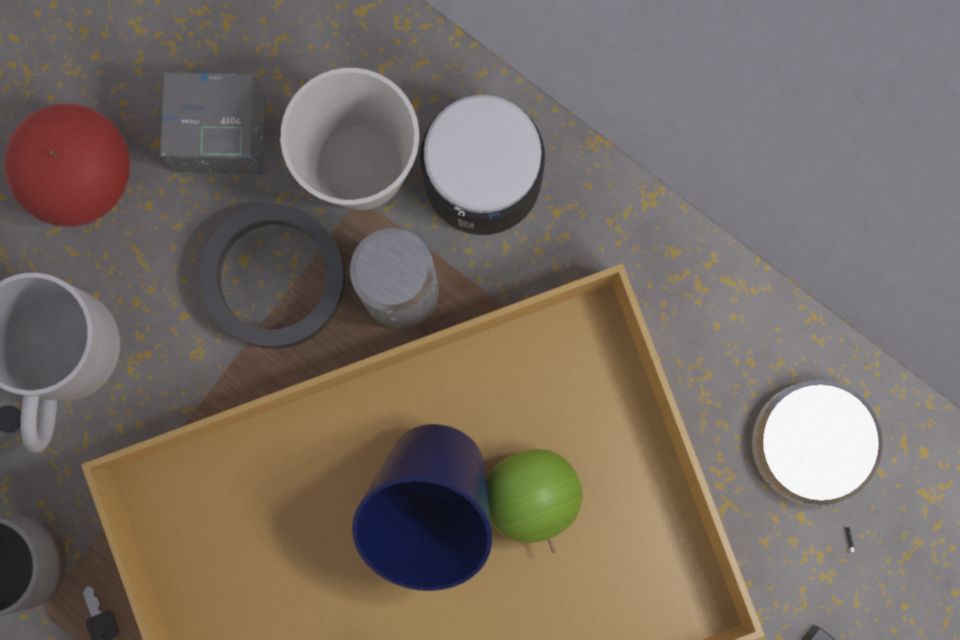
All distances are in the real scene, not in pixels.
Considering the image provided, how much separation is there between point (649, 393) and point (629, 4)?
2.532 ft

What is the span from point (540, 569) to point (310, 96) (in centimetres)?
35.9

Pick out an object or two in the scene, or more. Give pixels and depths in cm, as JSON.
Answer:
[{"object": "jar", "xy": [482, 164], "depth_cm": 126.5}]

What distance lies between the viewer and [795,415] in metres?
1.319

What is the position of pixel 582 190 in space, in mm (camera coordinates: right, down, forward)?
(72, -91, 1369)

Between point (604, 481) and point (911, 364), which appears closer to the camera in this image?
point (604, 481)

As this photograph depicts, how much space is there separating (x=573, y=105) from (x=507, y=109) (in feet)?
2.479

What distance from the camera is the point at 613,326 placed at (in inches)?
53.44

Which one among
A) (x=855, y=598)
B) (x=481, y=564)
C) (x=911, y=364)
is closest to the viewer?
(x=481, y=564)

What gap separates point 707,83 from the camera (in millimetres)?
2017

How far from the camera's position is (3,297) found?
4.253 ft

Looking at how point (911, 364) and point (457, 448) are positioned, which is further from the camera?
point (911, 364)

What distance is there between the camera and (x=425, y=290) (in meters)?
1.230

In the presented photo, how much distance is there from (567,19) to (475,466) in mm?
853

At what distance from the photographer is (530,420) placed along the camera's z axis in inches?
53.22

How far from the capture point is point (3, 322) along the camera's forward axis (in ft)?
4.370

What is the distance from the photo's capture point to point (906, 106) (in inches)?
79.28

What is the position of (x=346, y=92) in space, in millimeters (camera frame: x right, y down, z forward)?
(-89, -152, 1298)
